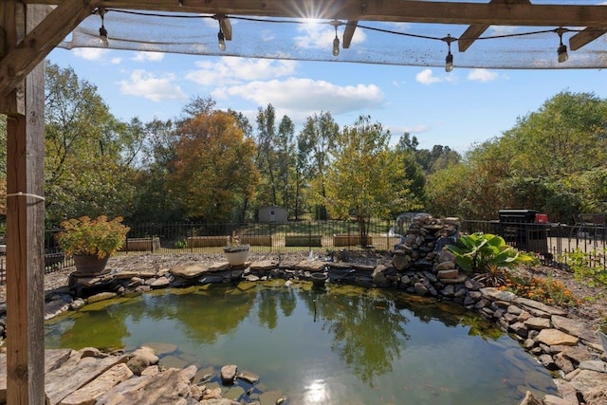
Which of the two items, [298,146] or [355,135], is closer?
[355,135]

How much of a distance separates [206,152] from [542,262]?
14.6 meters

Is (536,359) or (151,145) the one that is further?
(151,145)

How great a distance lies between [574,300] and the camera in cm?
494

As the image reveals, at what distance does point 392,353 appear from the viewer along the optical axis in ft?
13.9

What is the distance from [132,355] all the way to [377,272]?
5392 millimetres

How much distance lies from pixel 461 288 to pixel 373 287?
192 centimetres

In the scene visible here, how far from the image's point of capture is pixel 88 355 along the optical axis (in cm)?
382

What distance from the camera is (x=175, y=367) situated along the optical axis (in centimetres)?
379

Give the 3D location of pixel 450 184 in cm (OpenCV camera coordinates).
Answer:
(787, -96, 1653)

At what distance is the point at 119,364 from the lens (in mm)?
3297

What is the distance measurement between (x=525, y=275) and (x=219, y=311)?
20.2ft

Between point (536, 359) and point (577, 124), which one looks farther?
point (577, 124)

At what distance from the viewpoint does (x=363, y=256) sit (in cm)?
950

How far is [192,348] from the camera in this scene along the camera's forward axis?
433cm

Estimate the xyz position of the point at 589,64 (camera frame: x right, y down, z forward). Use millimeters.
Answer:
(2226, -1071, 2412)

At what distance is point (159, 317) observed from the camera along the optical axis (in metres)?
5.53

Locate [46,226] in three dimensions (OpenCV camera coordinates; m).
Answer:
(-8.82, 0.81, 10.65)

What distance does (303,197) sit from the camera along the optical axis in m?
27.7

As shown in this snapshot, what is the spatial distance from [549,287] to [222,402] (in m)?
5.49

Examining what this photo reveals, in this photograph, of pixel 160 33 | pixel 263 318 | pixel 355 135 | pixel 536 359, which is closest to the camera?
pixel 160 33

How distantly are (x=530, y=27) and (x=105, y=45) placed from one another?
2.92 metres

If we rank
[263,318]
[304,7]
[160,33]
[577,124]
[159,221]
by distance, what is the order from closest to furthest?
[304,7] < [160,33] < [263,318] < [159,221] < [577,124]
